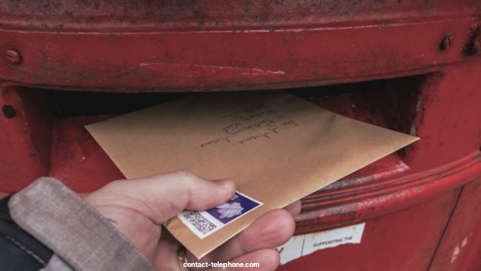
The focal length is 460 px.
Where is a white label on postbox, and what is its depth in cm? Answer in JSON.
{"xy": [319, 241], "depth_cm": 29.5}
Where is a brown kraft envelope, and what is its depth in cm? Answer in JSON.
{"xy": [244, 148], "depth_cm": 28.1}
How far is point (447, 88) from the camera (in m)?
0.252
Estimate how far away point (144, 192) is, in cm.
24.4
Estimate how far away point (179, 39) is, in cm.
21.1
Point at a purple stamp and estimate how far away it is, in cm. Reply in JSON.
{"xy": [218, 215], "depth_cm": 24.3}
